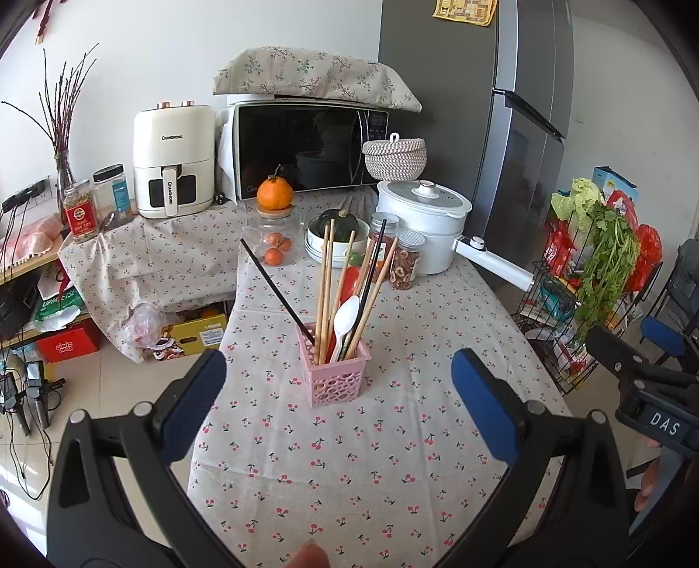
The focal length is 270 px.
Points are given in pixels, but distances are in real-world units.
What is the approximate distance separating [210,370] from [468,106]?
0.89 m

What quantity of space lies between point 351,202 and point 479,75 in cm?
59.9

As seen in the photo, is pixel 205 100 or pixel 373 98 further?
pixel 205 100

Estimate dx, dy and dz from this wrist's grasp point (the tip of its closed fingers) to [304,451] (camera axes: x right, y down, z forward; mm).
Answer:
(-41, 186, 151)

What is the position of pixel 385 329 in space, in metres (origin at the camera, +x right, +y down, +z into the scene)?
(0.088, 0.099, 0.479)

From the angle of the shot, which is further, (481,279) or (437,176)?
(437,176)

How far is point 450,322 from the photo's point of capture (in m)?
0.50

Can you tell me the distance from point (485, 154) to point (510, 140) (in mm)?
96

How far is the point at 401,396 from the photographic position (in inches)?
14.27

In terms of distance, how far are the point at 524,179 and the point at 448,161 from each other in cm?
30.5

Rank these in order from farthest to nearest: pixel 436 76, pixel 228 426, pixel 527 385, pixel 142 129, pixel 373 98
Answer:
pixel 436 76, pixel 373 98, pixel 142 129, pixel 527 385, pixel 228 426

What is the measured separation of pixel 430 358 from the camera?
0.43m

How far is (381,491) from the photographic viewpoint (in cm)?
24.0

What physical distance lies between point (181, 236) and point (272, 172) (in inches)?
11.40

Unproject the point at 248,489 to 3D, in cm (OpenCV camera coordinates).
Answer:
(-10.4, 25.1, 22.7)

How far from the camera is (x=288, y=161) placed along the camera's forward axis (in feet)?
2.10

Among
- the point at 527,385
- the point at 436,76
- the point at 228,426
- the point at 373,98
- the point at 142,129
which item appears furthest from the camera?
the point at 436,76

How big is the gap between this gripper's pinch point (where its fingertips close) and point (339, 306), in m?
0.21

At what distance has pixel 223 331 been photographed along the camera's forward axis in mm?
734

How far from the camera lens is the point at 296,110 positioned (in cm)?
56.7

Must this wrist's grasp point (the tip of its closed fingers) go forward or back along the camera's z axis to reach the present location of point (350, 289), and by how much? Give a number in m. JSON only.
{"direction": "forward", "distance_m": 0.215}

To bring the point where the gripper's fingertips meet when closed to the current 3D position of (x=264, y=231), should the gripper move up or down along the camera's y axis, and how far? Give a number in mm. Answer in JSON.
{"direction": "up", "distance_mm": 131}

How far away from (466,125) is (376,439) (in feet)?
2.74

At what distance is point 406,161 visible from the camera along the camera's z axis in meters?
0.59

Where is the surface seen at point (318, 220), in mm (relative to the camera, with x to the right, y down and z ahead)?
(-46, -129, 633)

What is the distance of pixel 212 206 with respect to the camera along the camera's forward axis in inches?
26.85

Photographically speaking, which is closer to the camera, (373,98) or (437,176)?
(373,98)
